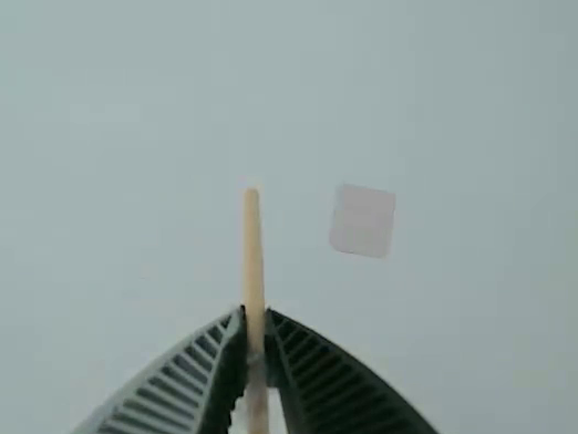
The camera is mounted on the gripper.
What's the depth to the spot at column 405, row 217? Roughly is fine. 18 in
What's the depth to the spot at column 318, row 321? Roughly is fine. 18 in
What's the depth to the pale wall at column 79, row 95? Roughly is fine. 16 in
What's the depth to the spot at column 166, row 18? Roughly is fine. 17 in
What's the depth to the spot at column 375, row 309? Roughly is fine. 18 in
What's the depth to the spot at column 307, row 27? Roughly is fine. 18 in
